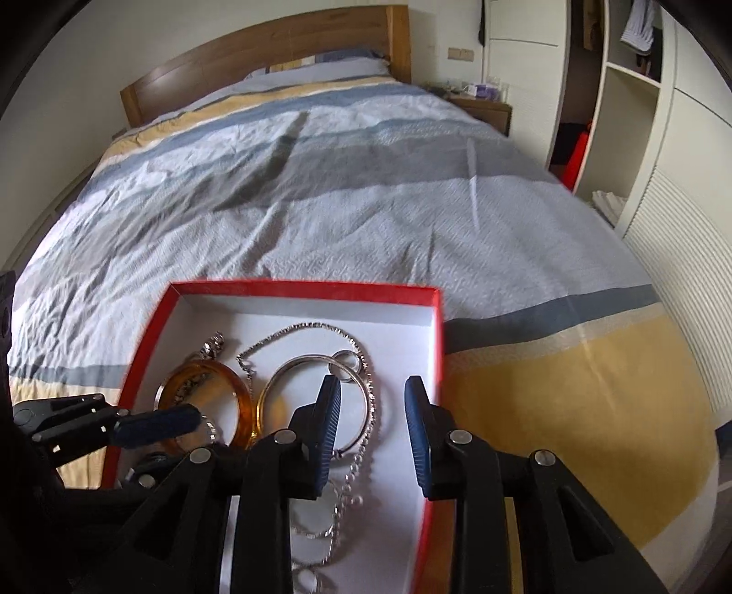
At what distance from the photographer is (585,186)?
88.2cm

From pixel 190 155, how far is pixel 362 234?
632 millimetres

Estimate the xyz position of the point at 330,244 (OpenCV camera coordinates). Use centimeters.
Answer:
(-3.5, -5.5, 22.7)

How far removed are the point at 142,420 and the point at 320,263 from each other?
167 mm

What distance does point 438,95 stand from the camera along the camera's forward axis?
110.7 cm

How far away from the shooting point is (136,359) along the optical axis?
0.148 metres

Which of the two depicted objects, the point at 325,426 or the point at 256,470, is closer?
the point at 256,470

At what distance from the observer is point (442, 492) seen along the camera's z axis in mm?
66

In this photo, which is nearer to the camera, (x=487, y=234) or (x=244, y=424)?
(x=244, y=424)

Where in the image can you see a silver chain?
[311,326]

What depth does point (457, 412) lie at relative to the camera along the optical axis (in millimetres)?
142

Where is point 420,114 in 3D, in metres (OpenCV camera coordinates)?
(0.098, -0.408, 0.473)

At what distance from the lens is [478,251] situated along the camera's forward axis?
21.0cm

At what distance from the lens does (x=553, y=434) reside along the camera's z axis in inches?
4.90

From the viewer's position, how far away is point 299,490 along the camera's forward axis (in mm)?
65

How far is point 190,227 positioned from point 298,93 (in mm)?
968

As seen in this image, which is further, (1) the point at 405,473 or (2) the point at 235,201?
(2) the point at 235,201

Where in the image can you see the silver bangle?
(293,364)

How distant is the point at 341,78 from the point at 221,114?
0.554 m
